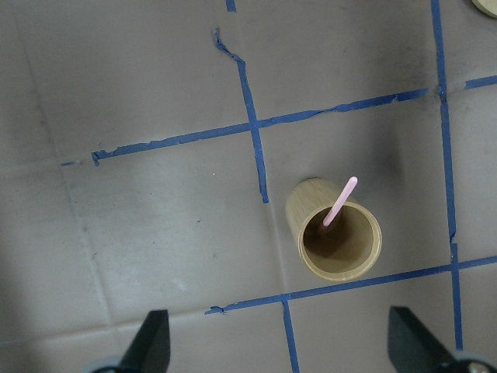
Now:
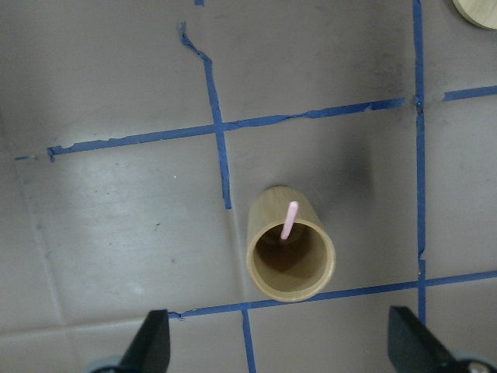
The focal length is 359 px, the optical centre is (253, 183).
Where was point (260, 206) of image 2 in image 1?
[300, 196]
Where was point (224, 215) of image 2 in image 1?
[262, 209]
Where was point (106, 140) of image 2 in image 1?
[148, 142]
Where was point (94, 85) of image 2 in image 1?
[136, 91]
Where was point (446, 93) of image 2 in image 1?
[467, 82]
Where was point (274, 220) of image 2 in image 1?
[322, 204]
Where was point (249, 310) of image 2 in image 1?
[289, 301]
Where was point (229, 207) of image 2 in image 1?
[266, 201]
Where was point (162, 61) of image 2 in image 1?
[199, 65]
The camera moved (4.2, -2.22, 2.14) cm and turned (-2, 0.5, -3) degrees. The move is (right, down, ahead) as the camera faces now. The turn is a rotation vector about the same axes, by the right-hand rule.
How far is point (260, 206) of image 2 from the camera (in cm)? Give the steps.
In image 1: (300, 196)
Lens distortion: small
Without the rotation = (300, 196) rotated by (2, -0.5, 3) degrees = (296, 186)
Disparity in x = 296 - 260 = 36 px
Pixels from centre = 296 - 253 = 43 px
Depth = (focal length * move right - pixels from centre * move ahead) / disparity = (359 * 4.2 - 43 * 2.14) / 36 = (1507.8 - 92.02) / 36 = 1415.78 / 36 = 39.3 cm
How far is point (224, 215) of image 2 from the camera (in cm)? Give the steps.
In image 1: (262, 209)
Lens distortion: small
Without the rotation = (262, 209) rotated by (2, -0.5, 3) degrees = (258, 197)
Disparity in x = 258 - 224 = 34 px
Pixels from centre = 258 - 253 = 5 px
Depth = (focal length * move right - pixels from centre * move ahead) / disparity = (359 * 4.2 - 5 * 2.14) / 34 = (1507.8 - 10.7) / 34 = 1497.1 / 34 = 44.0 cm
